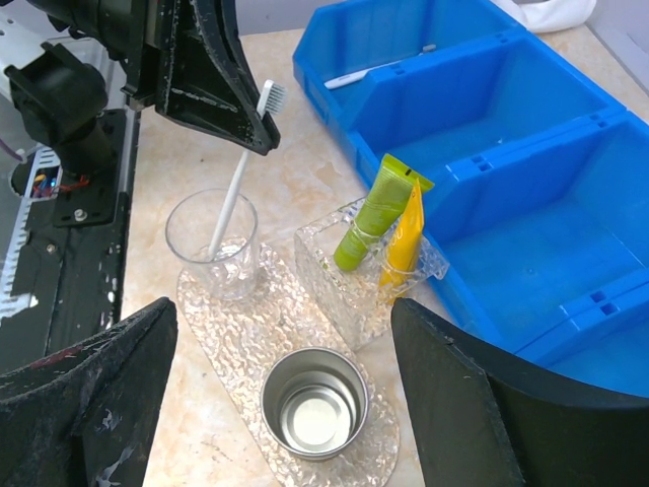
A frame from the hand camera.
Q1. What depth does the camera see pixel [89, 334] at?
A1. 424 millimeters from the camera.

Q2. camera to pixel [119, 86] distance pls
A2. I'd say 639 millimeters.

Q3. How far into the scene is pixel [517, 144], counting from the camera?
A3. Approximately 416 millimeters.

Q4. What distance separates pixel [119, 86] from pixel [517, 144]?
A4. About 554 millimeters.

